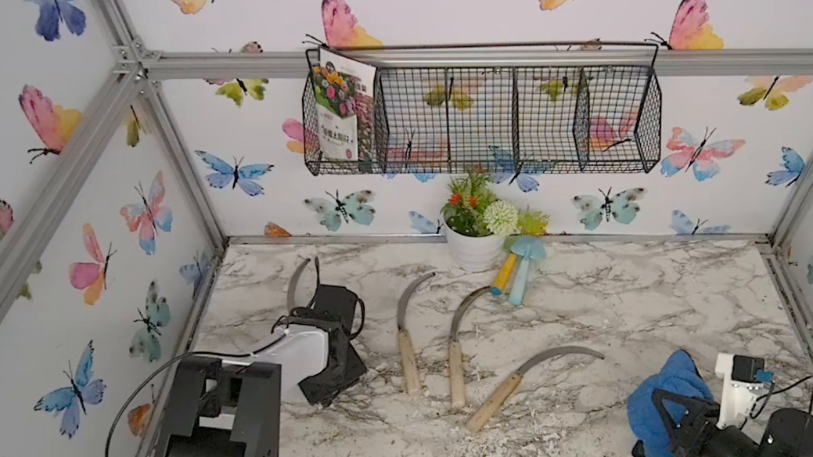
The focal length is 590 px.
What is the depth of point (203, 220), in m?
1.197
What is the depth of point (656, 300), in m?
1.135
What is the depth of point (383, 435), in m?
0.956
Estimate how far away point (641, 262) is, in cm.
119.8
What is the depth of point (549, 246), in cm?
122.6
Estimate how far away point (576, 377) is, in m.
1.025
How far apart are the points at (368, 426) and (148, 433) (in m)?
0.389
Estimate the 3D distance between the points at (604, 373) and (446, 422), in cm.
28.9
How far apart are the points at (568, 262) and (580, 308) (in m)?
0.127
